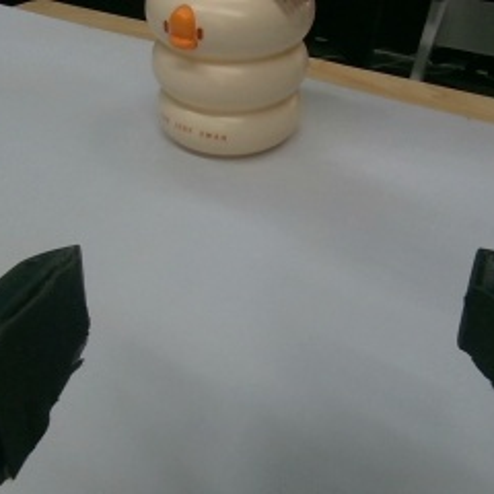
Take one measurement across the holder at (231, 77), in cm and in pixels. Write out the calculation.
Actual size: about 9.1 cm
Edge pixels: (157, 78), (303, 78)
Apparent size = 303 - 157 = 146 px
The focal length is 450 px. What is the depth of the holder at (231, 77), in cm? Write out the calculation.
Distance from the camera = focal length * actual size / apparent size = 450 * 9.1 / 146 = 28.0 cm
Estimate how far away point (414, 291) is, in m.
0.216
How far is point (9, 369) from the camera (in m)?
0.065
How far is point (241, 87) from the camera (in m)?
0.261
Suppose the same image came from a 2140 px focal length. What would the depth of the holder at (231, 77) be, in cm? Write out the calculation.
Distance from the camera = focal length * actual size / apparent size = 2140 * 9.1 / 146 = 133.4 cm
